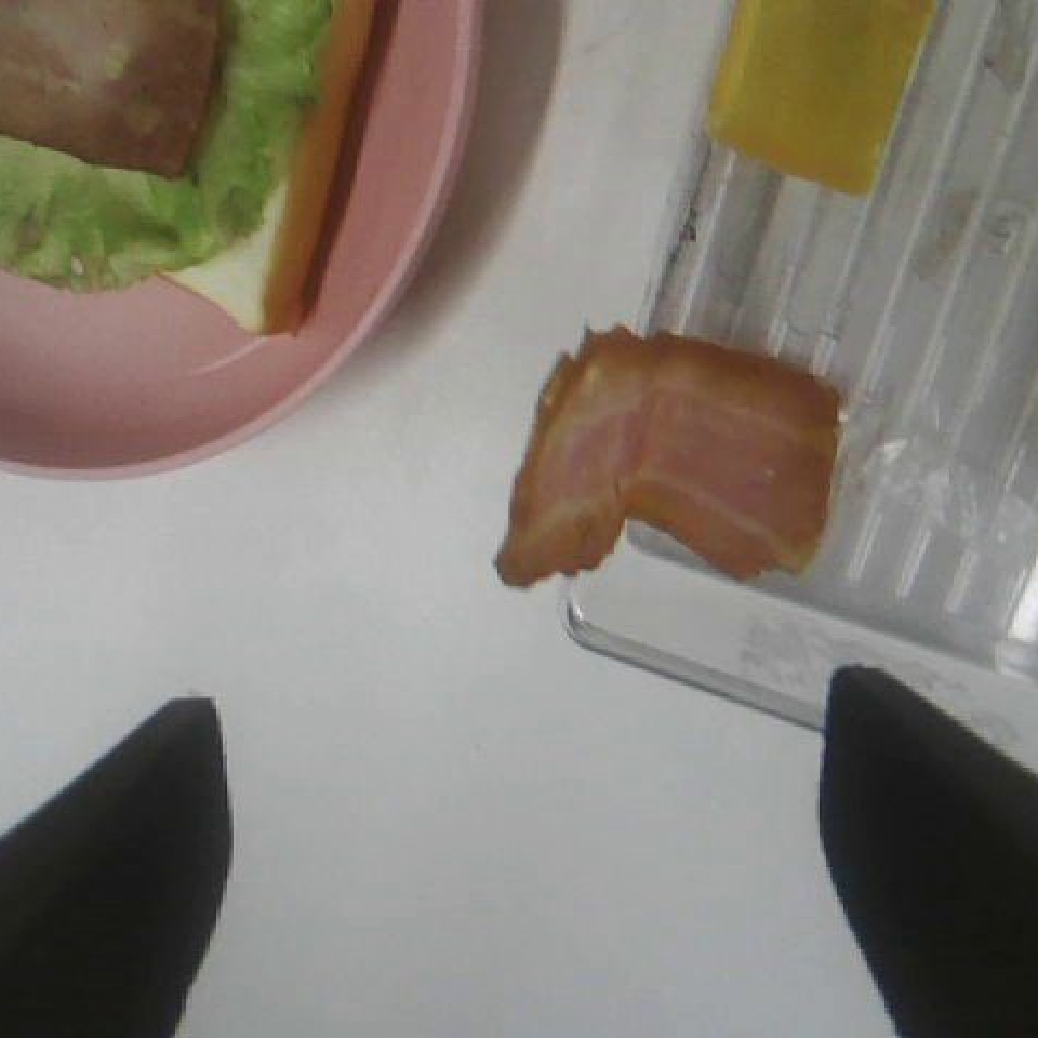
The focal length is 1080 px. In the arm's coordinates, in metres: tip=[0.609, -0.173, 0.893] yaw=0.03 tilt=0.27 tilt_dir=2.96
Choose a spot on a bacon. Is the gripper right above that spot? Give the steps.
Bacon: at (102, 81)
Where the gripper would land: (614, 516)
Gap right in the image ≈ -0.121 m
Gap up in the image ≈ 0.076 m
Image right, in the arm's axes = (cos(yaw), sin(yaw)) = (cos(0.03), sin(0.03)) = (1.000, 0.030)
Image up, in the arm's axes = (-sin(yaw), cos(yaw)) = (-0.030, 1.000)
Move = gap right × image right + gap up × image up = -0.121 × (1.000, 0.030) + 0.076 × (-0.030, 1.000) = (-0.123, 0.072) m
New position = tip + move = (0.609, -0.173) + (-0.123, 0.072) = (0.486, -0.101) m
Length of the move = √((-0.123)² + 0.072²) = 0.143 m
Lined up (within 0.02 m)? 0.143 ≥ 0.02, so no
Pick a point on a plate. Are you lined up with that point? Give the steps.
Plate: at (16, 373)
Where the gripper would land: (614, 516)
Gap right in the image ≈ -0.164 m
Gap up in the image ≈ 0.005 m
Image right, in the arm's axes = (cos(yaw), sin(yaw)) = (cos(0.03), sin(0.03)) = (1.000, 0.030)
Image up, in the arm's axes = (-sin(yaw), cos(yaw)) = (-0.030, 1.000)
Move = gap right × image right + gap up × image up = -0.164 × (1.000, 0.030) + 0.005 × (-0.030, 1.000) = (-0.164, 0.000) m
New position = tip + move = (0.609, -0.173) + (-0.164, 0.000) = (0.445, -0.173) m
Length of the move = √((-0.164)² + 0.000²) = 0.164 m
Lined up (within 0.02 m)? 0.164 ≥ 0.02, so no
